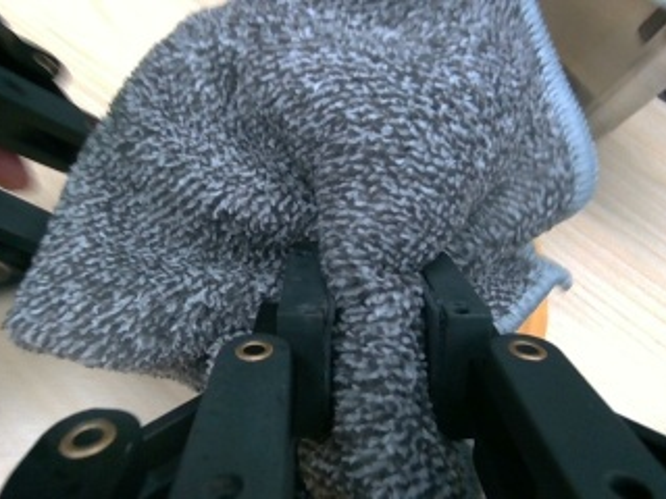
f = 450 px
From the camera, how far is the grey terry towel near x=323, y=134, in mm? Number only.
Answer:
84
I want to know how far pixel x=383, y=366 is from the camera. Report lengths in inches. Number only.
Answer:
3
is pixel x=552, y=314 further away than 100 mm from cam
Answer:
yes
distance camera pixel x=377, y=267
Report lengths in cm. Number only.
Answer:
8
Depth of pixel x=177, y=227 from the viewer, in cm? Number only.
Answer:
9
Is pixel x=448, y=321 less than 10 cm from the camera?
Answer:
yes
